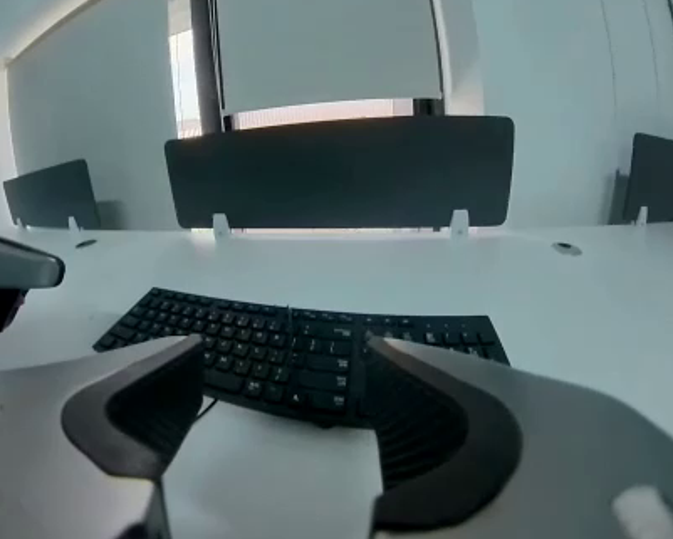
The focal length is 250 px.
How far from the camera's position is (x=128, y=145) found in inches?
24.13

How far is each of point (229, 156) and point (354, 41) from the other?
51.2 centimetres

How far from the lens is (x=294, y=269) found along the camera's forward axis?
42.7 cm

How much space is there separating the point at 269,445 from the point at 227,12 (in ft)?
3.303

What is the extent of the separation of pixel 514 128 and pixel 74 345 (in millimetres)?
829

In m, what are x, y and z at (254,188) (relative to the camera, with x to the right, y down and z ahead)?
(-0.178, -0.174, 0.509)

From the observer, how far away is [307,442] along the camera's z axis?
7.40 inches

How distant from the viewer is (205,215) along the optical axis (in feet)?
1.788

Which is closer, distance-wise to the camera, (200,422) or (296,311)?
(200,422)

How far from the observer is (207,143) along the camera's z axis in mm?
457

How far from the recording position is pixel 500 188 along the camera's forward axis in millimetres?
495

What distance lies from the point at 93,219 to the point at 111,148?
29.0cm

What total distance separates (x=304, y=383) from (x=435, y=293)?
0.228 m

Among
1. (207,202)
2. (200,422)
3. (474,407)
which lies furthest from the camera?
(207,202)

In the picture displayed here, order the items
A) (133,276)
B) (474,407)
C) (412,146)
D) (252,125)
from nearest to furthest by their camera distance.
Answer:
(474,407)
(133,276)
(412,146)
(252,125)

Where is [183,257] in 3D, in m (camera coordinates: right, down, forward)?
(-0.310, -0.014, 0.460)

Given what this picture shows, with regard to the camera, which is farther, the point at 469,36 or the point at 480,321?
the point at 469,36

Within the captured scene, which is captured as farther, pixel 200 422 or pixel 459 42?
pixel 459 42

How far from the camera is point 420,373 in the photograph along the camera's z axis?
7.6 cm

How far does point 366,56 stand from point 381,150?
15.07 inches

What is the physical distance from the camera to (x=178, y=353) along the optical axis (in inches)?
2.76

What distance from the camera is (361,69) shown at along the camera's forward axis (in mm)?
590

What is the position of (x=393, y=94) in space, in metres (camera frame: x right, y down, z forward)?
(0.186, -0.493, 0.627)
